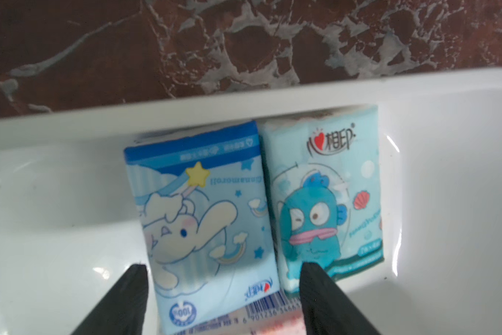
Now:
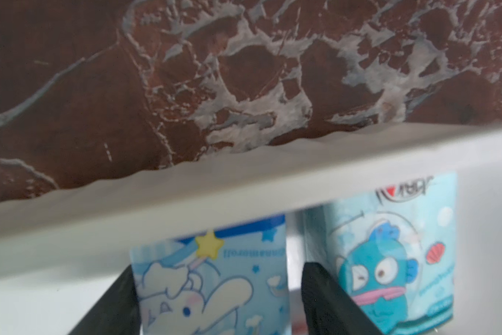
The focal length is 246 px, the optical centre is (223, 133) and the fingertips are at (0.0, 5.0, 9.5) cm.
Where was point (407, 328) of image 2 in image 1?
[342, 266]
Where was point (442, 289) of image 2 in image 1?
[370, 233]
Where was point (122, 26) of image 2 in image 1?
out of view
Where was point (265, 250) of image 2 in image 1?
[244, 177]
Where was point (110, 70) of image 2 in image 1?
[132, 35]
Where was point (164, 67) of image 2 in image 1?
[179, 37]
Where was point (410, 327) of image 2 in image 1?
[344, 266]
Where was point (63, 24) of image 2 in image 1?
out of view
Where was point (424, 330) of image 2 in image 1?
[357, 268]
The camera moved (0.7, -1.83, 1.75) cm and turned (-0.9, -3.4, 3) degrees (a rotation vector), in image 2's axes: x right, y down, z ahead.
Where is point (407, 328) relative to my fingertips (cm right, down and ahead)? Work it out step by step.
Match in image 1: (342, 266)
Lens distortion: small
Corrected for the turn = (342, 266) rotated by (0.9, 3.4, -3) degrees = (366, 258)
Disparity in y = 258 - 328 = -70 px
Pixels from centre = 258 - 133 = 125 px
Depth = (focal length * move down - pixels from centre * move ahead) / disparity = (246 * (-1.83) - 125 * 1.75) / (-70) = (-450.18 - 218.75) / (-70) = -668.93 / (-70) = 9.6 cm
Right of the camera ≈ 7.2 cm
Down from the camera ≈ 7.1 cm
Offset = (right, down, depth) - fingertips = (7.2, 7.1, 9.6) - (0.0, 5.0, 9.5) = (7.2, 2.1, 0.1) cm
Between the fingers? no
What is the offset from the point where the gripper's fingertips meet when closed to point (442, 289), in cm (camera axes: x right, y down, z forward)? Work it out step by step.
Match in image 1: (370, 233)
Lens distortion: small
Corrected for the turn = (370, 233) rotated by (0.9, 3.4, -3) degrees = (395, 224)
Disparity in y = 224 - 289 = -65 px
Pixels from centre = 224 - 133 = 91 px
Depth = (focal length * move down - pixels from centre * move ahead) / disparity = (246 * (-1.83) - 91 * 1.75) / (-65) = (-450.18 - 159.25) / (-65) = -609.43 / (-65) = 9.4 cm
Right of the camera ≈ 8.4 cm
Down from the camera ≈ 5.6 cm
Offset = (right, down, depth) - fingertips = (8.4, 5.6, 9.4) - (0.0, 5.0, 9.5) = (8.4, 0.6, -0.1) cm
Between the fingers? no
